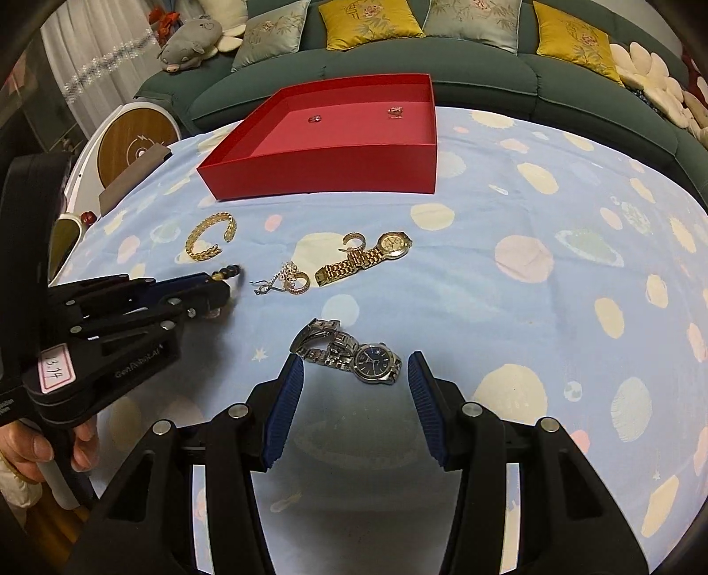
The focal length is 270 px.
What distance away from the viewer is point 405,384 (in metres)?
0.142

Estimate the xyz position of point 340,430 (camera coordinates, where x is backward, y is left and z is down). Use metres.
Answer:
(-0.134, 0.007, 0.078)

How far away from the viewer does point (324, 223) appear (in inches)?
8.63

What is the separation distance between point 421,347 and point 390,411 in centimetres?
4.1

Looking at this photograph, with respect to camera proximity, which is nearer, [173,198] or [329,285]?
[329,285]

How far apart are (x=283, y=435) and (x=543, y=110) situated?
3.272ft

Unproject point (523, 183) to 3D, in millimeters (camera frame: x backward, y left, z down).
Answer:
(-209, -160, -98)

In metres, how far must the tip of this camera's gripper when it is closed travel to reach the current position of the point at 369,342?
0.031

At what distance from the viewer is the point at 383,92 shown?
13.12 inches

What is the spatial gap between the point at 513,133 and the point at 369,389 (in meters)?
0.333

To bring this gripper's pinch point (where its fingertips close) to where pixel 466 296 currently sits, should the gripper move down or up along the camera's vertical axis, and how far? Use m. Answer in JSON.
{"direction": "up", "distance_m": 0.031}

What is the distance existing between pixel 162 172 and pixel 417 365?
0.531 metres

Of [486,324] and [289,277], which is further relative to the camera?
[289,277]

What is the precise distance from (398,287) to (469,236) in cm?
6.9

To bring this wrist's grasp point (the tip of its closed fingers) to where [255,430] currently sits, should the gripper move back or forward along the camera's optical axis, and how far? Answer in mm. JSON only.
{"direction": "back", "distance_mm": 62}

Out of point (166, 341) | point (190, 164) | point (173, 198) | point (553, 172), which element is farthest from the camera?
point (190, 164)

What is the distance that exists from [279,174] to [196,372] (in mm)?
183

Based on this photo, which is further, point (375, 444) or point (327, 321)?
point (327, 321)

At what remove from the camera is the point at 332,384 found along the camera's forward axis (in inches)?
5.89

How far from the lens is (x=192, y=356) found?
0.571 ft

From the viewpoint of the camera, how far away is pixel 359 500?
0.110 m

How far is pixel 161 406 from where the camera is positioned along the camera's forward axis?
0.155m

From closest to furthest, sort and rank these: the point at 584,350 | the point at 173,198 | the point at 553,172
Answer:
the point at 584,350 < the point at 553,172 < the point at 173,198

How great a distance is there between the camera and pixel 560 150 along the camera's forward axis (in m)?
0.233

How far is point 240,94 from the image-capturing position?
2.669 feet

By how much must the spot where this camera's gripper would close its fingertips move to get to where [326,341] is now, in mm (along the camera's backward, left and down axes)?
(-33, 18, -3)

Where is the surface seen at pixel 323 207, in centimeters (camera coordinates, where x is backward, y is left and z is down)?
(-23.0, 2.7, -7.0)
